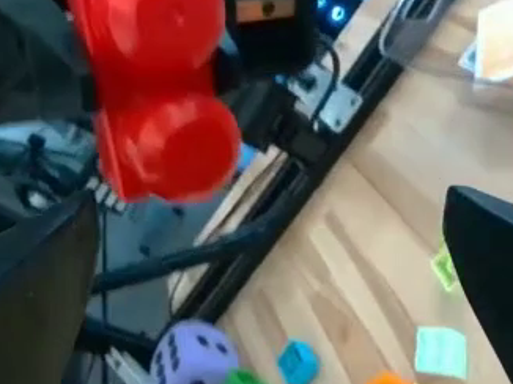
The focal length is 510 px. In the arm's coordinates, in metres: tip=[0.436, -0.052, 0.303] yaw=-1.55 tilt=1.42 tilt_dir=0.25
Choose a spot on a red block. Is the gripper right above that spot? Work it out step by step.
Red block: at (151, 63)
Going straight down, the gripper lands: right of the image
Gap right in the image ≈ 0.005 m (measured in the arm's xy plane; from this camera angle, the point appears left of the landing spot)
Gap up in the image ≈ 0.022 m
Image right, in the arm's axes = (cos(yaw), sin(yaw)) = (cos(-1.55), sin(-1.55)) = (0.021, -1.000)
Image up, in the arm's axes = (-sin(yaw), cos(yaw)) = (1.000, 0.021)
Move = gap right * image right + gap up * image up = 0.005 * (0.021, -1.000) + 0.022 * (1.000, 0.021) = (0.022, -0.005) m
New position = tip + move = (0.436, -0.052) + (0.022, -0.005) = (0.458, -0.057) m
Length of the move = sqrt(0.022^2 + (-0.005)^2) = 0.023 m
Lined up (within 0.02 m)? 0.023 >= 0.02, so no
